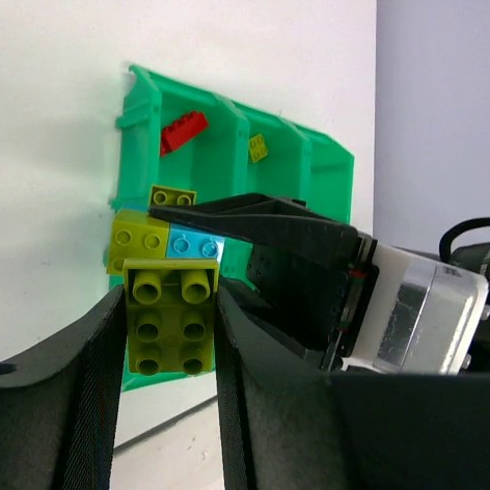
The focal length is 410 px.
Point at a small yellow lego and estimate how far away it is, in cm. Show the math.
Pixel: (257, 147)
Endpoints: (259, 134), (259, 161)
Apparent size = 161 − 134 = 27 px
Actual size ≈ 3.7 cm
Distance = focal length × actual size / apparent size = 410 × 3.7 / 27 = 56.2 cm
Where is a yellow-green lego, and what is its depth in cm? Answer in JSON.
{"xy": [171, 319], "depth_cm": 14.3}
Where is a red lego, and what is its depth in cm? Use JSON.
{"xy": [182, 132], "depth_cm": 45.9}
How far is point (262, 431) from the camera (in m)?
0.060
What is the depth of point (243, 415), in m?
0.076
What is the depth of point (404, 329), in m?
0.176
